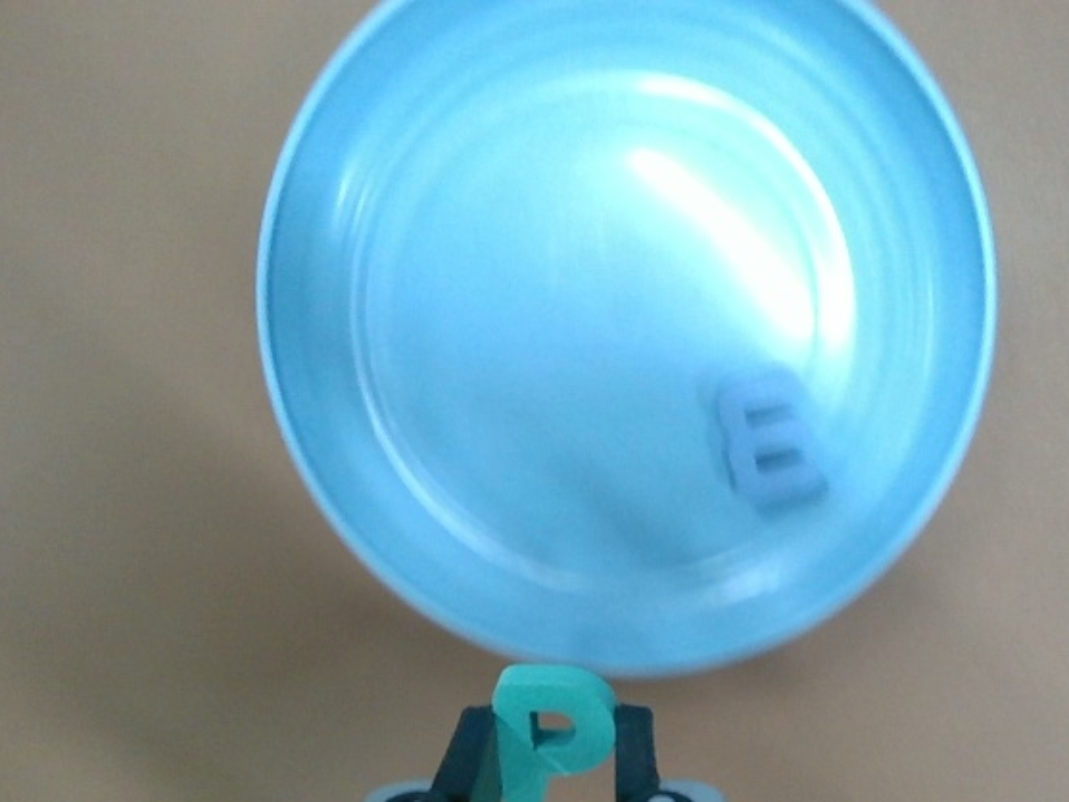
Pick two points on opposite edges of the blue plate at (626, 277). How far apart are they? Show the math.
Real size ≈ 19.3 cm
Edges: (261, 337), (993, 337)
Apparent size = 993 - 261 = 732 px
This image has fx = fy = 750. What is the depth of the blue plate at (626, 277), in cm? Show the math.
Distance from the camera = focal length · real size / apparent size = 750 · 19.3 / 732 = 19.8 cm
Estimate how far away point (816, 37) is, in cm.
17.9
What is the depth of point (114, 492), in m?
0.255
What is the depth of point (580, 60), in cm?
19.2
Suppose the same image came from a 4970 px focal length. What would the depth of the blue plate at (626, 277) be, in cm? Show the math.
Distance from the camera = focal length · real size / apparent size = 4970 · 19.3 / 732 = 131.0 cm
